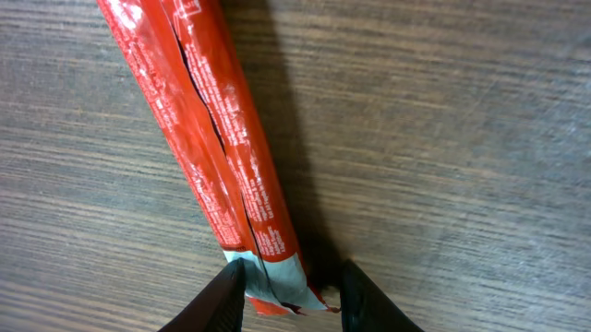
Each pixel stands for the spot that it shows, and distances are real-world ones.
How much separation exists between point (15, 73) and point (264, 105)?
7.6 cm

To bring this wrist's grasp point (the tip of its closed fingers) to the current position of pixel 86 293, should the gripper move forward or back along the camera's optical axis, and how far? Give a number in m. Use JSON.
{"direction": "forward", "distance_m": 0.026}

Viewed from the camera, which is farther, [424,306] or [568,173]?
[424,306]

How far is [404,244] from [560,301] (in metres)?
0.048

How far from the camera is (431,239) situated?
86 millimetres

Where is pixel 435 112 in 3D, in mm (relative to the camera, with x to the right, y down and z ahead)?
(35, -13, 73)

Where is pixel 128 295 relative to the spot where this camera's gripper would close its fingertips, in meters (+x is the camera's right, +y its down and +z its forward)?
(-0.064, 0.016, 0.022)

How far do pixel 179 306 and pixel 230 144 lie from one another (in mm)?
77

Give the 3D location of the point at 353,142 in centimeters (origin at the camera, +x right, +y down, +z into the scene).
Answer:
(1.6, -0.6, 7.9)

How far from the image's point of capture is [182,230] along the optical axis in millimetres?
100

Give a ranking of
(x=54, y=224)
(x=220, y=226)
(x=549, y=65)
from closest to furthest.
(x=549, y=65), (x=220, y=226), (x=54, y=224)

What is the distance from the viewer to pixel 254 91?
3.09 inches

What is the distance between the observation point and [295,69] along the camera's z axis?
0.246ft

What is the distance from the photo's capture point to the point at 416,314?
9.7 cm

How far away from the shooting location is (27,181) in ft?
0.337

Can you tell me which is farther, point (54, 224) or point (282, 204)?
point (54, 224)

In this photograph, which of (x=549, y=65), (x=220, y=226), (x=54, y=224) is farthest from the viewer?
(x=54, y=224)

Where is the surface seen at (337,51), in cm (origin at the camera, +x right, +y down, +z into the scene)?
(1.1, -2.7, 7.2)

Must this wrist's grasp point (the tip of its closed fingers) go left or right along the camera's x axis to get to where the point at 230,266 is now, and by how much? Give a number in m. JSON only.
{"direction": "left", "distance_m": 0.017}

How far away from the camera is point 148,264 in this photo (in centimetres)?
10.8

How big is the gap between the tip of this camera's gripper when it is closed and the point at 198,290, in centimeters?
3.9

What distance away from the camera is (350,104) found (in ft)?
0.249

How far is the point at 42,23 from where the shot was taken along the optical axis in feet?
0.266

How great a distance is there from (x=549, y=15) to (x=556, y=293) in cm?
7.6

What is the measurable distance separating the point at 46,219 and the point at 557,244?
6.47 inches

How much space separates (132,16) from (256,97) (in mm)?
33
